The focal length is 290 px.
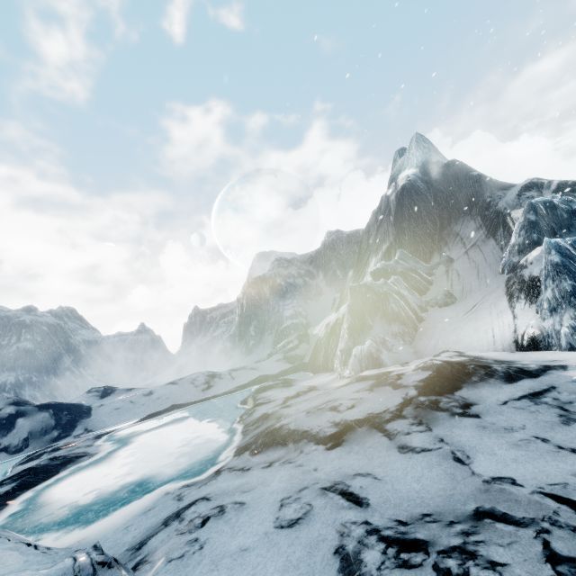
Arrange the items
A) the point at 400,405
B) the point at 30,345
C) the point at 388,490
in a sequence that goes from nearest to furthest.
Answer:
the point at 388,490 < the point at 400,405 < the point at 30,345

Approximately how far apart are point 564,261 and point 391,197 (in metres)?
33.3

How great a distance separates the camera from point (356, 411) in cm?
1059

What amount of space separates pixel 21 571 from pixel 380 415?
30.4 feet

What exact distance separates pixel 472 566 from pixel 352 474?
3926 millimetres

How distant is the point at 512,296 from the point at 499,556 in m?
20.6

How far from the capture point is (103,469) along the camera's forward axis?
15438 mm

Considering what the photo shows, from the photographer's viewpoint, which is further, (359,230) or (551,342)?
(359,230)

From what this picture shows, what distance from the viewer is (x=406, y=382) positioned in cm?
1187

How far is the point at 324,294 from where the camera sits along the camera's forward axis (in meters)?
70.8

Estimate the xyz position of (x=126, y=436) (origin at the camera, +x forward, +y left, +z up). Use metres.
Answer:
(22.72, 12.74, -11.68)

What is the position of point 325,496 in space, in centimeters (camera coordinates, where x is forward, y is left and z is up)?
(624, -81, -452)

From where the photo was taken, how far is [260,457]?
397 inches

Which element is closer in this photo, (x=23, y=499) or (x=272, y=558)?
(x=272, y=558)

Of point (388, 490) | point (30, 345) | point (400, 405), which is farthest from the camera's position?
point (30, 345)

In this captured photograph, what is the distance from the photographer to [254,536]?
5555 mm

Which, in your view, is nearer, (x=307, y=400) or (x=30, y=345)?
(x=307, y=400)

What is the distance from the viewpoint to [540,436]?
21.7 feet

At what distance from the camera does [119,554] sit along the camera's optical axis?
21.3 ft

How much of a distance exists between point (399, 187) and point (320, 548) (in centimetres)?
4952

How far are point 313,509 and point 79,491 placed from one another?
13127mm

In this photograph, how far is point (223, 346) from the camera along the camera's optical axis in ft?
228

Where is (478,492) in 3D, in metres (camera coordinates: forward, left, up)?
(5.20, -3.43, -3.69)
